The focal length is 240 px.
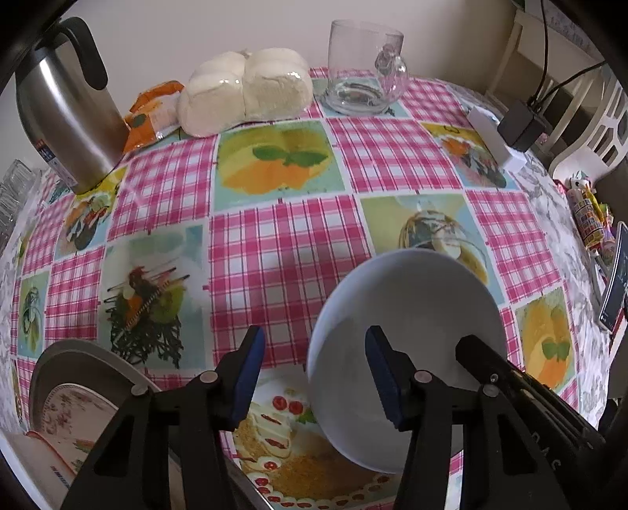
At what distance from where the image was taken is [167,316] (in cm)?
15.5

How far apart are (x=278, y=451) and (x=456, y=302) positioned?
5.80 inches

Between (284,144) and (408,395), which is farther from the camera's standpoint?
(284,144)

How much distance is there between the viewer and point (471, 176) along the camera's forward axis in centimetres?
21.3

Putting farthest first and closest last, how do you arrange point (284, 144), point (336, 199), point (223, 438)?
point (284, 144)
point (336, 199)
point (223, 438)

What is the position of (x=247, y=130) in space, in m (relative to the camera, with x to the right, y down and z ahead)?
(-0.072, -0.153, 0.226)

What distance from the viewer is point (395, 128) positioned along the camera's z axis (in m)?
0.238

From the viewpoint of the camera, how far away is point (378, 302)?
0.139m

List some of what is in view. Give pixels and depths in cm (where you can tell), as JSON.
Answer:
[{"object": "metal tray", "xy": [63, 361]}, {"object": "pale blue-white bowl", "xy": [408, 314], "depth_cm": 14.1}, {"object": "glass mug", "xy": [365, 71]}, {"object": "steel thermos jug", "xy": [67, 114]}, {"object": "floral plate", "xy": [75, 408]}, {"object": "phone", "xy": [616, 283]}]

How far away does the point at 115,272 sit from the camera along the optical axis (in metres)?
0.166

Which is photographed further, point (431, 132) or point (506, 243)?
point (431, 132)

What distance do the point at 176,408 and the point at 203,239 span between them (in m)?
0.142

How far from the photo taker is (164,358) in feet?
0.471

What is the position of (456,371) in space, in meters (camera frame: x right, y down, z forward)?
(0.088, 0.063, 0.120)

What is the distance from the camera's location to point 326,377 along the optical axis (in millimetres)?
121

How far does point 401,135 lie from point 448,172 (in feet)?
0.225

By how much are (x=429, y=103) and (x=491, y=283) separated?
0.285 metres

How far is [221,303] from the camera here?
0.526 ft
